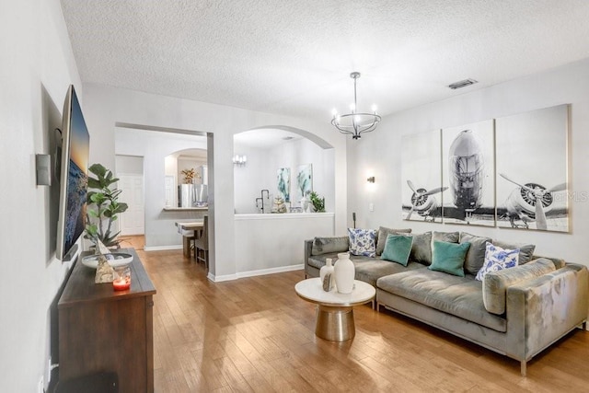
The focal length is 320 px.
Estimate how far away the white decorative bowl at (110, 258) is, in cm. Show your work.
Endpoints: (81, 262), (133, 258)
Real span ≈ 40.2 cm
Apparent span = √((133 − 81)² + (262 − 258)²) = 52 px
Depth = focal length × real span / apparent span = 320 × 40.2 / 52 = 247.4 cm
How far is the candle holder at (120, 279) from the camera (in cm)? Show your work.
Endpoints: (121, 266), (121, 291)
Real span ≈ 15.7 cm
Apparent span = 291 − 266 = 25 px
Depth = focal length × real span / apparent span = 320 × 15.7 / 25 = 201.0 cm
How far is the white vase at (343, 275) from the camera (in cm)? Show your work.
Endpoints: (344, 252), (344, 294)
Real span ≈ 38.8 cm
Apparent span = 294 − 252 = 42 px
Depth = focal length × real span / apparent span = 320 × 38.8 / 42 = 295.6 cm
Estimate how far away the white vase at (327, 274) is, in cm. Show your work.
Endpoints: (326, 258), (328, 291)
Real span ≈ 31.7 cm
Apparent span = √((328 − 326)² + (291 − 258)²) = 33 px
Depth = focal length × real span / apparent span = 320 × 31.7 / 33 = 307.4 cm
